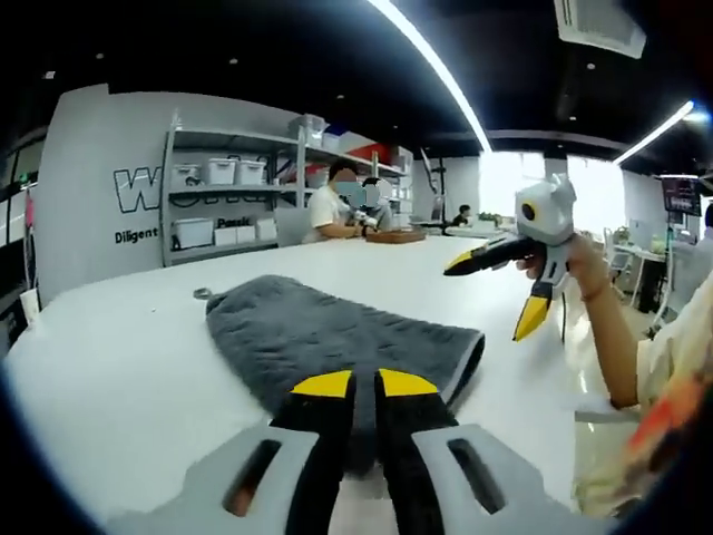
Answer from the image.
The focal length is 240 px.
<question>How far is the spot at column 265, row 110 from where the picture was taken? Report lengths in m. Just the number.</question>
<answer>2.562</answer>
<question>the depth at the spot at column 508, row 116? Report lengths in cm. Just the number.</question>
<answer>319.2</answer>
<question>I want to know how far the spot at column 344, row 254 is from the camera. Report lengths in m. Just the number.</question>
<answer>0.942</answer>
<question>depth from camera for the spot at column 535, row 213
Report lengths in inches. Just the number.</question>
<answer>8.6</answer>
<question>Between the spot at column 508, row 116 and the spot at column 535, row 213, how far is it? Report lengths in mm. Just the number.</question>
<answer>4870</answer>
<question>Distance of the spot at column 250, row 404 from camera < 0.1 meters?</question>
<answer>no</answer>
